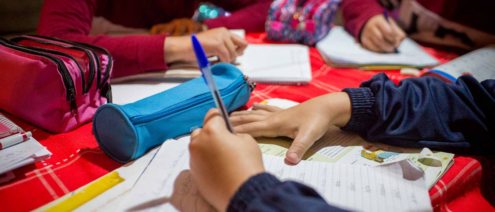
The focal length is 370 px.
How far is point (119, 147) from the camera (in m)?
0.411
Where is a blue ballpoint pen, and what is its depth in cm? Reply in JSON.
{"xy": [210, 81], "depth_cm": 34.9}
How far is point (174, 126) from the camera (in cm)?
44.0
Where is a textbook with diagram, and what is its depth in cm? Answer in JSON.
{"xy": [358, 151], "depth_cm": 44.4}
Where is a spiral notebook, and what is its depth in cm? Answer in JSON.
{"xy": [248, 63], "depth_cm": 69.8}
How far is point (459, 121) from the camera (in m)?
0.447
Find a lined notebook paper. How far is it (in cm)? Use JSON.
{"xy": [362, 57], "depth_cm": 77.4}
